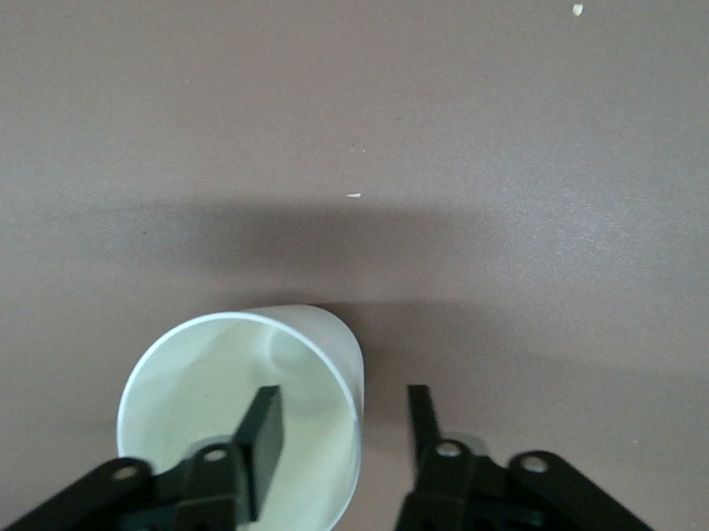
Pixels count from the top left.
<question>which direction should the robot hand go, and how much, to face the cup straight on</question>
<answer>0.057 meters to the left, 0.002 meters up</answer>
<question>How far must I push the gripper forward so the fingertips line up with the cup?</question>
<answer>0.013 meters</answer>
